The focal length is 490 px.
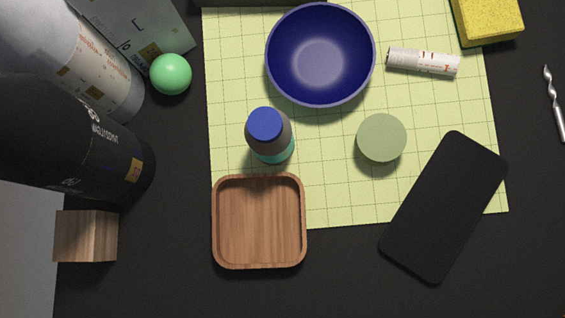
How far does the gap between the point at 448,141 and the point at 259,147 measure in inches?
7.58

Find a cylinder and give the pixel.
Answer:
(380, 139)

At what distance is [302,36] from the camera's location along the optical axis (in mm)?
520

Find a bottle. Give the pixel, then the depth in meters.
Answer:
(270, 135), 0.416 meters

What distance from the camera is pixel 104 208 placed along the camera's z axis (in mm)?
512

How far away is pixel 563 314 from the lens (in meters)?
0.465

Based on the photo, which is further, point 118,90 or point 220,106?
point 220,106

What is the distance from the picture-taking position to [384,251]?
47.6 cm

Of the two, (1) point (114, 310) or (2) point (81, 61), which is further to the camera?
(1) point (114, 310)

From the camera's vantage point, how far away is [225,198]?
19.70 inches

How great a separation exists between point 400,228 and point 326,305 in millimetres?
104

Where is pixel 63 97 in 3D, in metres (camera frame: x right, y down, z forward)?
(-0.150, -0.042, 0.337)

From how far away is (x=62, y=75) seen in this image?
0.388 m

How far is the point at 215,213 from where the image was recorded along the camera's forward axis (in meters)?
0.480

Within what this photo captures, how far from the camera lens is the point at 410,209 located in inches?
18.93

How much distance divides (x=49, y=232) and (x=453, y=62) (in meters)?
1.289

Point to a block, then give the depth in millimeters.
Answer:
(85, 236), 454 millimeters

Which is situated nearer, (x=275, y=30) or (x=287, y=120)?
(x=287, y=120)

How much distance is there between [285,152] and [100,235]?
191mm

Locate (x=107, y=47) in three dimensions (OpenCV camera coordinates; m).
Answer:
(-0.157, -0.100, 0.442)

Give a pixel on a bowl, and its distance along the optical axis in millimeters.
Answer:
[319, 54], 519 millimeters
